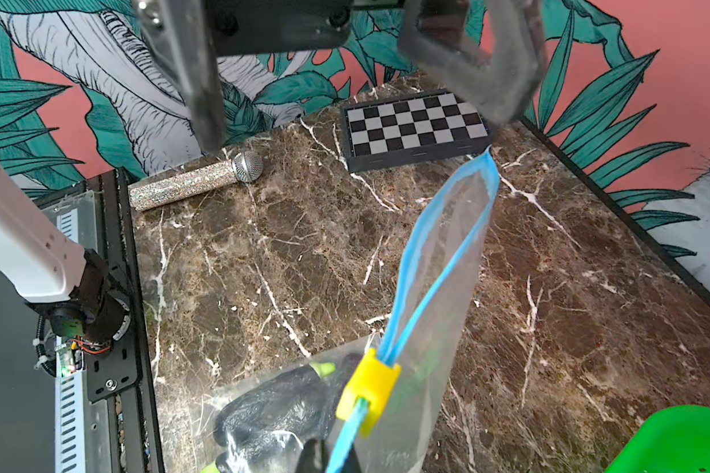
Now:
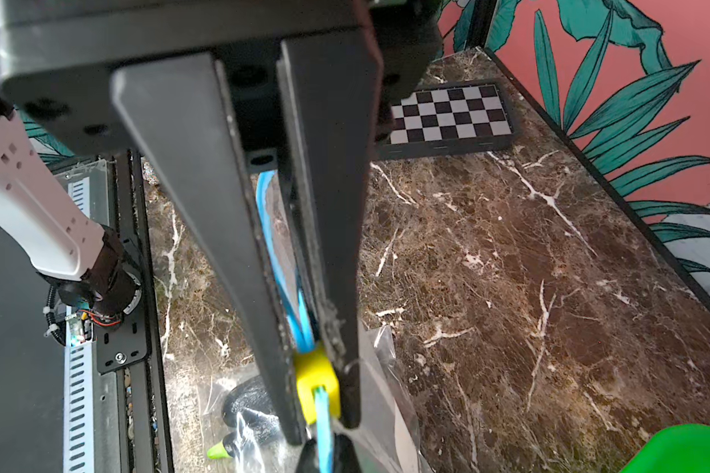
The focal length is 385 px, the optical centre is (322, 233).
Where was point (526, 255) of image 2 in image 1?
[511, 252]
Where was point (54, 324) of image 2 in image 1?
[43, 356]
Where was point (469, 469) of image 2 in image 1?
[467, 472]
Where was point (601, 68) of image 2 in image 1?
[568, 66]
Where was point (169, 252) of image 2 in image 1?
[157, 276]
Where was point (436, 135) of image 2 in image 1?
[415, 142]
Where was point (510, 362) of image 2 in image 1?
[501, 360]
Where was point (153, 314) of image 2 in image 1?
[142, 339]
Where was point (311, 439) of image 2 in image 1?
moved
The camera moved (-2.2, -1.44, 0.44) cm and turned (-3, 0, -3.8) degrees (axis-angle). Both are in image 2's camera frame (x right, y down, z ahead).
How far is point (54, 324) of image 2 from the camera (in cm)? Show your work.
In image 1: (43, 356)
Lens distortion: small, but non-square pixels can throw off triangulation
Depth by eye ≈ 55.4 cm
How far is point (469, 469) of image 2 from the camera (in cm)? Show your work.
In image 1: (467, 472)
Lens distortion: small, but non-square pixels can throw off triangulation
Depth by eye ≈ 43.9 cm
